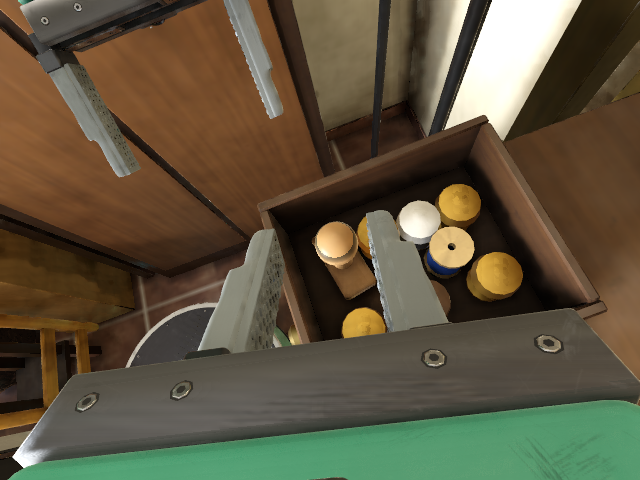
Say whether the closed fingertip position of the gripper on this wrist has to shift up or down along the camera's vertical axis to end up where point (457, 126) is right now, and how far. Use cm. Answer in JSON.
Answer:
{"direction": "up", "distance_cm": 8.7}

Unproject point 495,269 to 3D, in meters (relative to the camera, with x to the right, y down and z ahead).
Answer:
(0.127, 0.021, 0.264)

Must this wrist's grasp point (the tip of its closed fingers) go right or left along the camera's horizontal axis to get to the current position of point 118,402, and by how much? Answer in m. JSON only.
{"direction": "left", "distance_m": 0.043}

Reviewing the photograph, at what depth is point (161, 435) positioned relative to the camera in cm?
6.6

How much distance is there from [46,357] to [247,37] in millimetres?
1308

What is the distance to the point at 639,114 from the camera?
33.1 cm

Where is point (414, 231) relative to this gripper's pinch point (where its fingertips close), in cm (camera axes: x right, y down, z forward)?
(7.2, -0.6, 12.0)

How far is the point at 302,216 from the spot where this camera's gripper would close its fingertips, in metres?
0.156

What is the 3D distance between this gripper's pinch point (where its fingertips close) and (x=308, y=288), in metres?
0.164

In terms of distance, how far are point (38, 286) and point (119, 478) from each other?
4.388 feet

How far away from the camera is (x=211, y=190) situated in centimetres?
104.9

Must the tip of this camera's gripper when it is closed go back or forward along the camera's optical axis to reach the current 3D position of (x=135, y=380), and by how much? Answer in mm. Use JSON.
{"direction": "back", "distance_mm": 86}

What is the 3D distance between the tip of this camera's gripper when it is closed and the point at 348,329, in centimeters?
12.6

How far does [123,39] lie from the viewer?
583 mm

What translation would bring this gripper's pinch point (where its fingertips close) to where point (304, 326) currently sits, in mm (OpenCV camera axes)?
(-12, 60, 87)

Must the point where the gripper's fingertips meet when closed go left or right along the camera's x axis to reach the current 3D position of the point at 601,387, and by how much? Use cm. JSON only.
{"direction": "right", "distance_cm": 4.3}

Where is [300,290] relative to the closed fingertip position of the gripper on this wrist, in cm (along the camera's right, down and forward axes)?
(-1.7, 4.0, 12.1)

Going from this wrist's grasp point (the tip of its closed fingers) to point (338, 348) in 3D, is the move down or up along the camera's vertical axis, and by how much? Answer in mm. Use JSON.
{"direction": "down", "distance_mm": 23}

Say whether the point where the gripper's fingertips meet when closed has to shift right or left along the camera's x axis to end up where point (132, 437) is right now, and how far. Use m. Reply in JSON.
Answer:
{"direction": "left", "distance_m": 0.036}

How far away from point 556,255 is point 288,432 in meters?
0.245
